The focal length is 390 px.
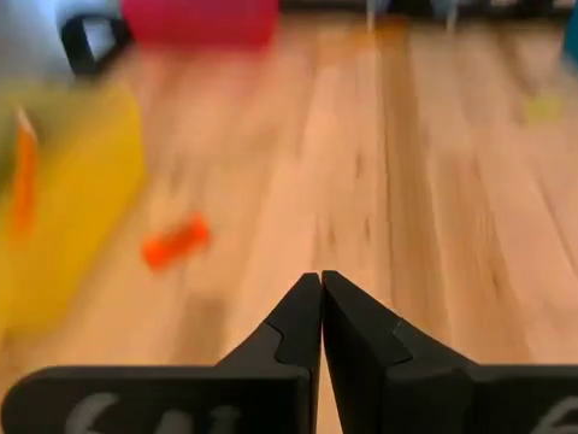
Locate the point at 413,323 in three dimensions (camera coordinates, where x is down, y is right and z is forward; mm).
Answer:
(64, 75, 234)

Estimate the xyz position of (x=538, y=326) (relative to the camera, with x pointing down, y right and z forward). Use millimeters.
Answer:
(65, 149, 232)

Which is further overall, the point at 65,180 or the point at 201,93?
the point at 201,93

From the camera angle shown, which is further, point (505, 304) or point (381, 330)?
point (505, 304)

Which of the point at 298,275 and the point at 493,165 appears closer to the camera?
the point at 298,275

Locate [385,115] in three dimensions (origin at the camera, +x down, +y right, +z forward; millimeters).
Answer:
(-102, 98, 395)

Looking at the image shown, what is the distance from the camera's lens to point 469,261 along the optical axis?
0.27 m

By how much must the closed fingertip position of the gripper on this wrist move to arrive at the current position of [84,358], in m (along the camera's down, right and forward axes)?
(0.061, -0.126, 0.110)

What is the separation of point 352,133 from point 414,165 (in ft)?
0.23

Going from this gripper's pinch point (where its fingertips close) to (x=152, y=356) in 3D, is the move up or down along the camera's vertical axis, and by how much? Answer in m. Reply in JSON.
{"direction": "down", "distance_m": 0.060}

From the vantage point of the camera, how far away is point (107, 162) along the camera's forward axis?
0.884 feet

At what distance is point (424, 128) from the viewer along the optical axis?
14.94 inches

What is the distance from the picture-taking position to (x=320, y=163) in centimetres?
34.3

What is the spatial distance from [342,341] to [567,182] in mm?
332

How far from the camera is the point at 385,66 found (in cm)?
46.7

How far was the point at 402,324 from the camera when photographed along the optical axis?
0.237 feet

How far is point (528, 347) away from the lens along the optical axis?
0.22 meters

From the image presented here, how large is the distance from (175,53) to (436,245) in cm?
40.3

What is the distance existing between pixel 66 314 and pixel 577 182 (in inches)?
15.62

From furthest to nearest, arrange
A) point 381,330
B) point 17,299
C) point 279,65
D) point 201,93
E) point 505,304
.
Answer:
point 279,65 > point 201,93 > point 505,304 > point 17,299 > point 381,330

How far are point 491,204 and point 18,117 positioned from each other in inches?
15.44

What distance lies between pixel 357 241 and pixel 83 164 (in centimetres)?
18.9

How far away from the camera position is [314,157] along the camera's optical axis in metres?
0.35

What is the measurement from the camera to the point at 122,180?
29.4cm

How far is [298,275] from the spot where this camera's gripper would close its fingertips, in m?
0.15

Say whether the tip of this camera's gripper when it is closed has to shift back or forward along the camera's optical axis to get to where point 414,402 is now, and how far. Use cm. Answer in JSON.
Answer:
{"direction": "back", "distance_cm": 6.1}

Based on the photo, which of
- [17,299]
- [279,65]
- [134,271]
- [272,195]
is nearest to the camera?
[17,299]
